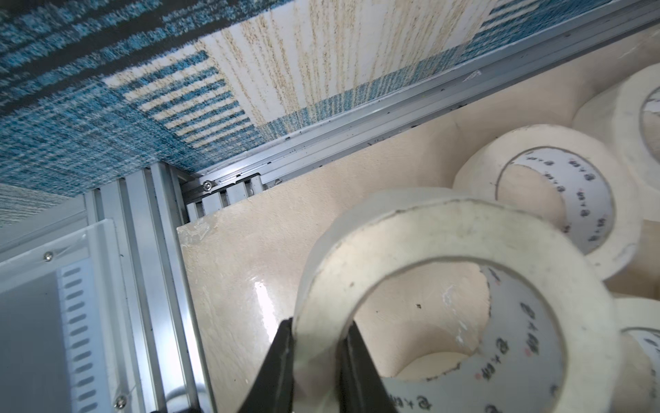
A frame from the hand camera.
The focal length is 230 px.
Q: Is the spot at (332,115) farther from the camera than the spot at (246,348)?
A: Yes
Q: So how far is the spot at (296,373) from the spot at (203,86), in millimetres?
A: 200 millimeters
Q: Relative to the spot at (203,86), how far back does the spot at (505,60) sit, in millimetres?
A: 95 millimeters
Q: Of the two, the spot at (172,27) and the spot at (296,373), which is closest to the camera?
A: The spot at (296,373)
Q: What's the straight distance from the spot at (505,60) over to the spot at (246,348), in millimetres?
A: 416 millimeters
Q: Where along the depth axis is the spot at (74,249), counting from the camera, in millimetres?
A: 237 millimeters
